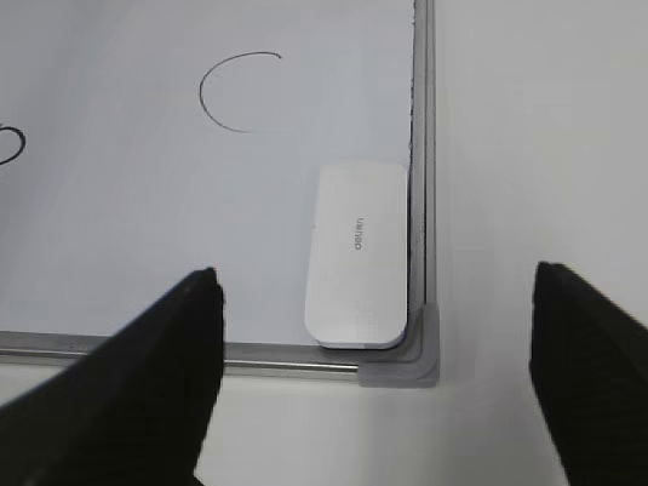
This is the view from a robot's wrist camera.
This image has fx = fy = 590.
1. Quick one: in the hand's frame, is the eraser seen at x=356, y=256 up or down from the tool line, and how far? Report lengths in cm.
down: 12.4 centimeters
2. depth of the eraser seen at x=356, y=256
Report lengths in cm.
37.4 centimeters
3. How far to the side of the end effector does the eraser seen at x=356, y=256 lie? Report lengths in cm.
left: 0.8 centimeters
